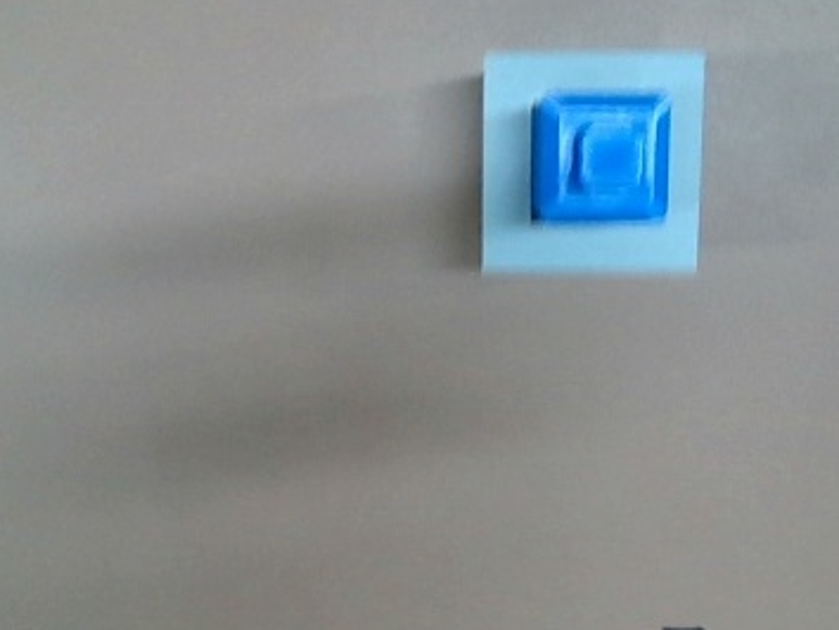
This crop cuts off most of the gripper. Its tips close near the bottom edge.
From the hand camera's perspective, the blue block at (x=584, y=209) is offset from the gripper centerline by 67 mm up.
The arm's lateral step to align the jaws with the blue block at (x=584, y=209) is 59 mm right.
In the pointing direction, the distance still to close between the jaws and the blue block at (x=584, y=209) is 216 mm.
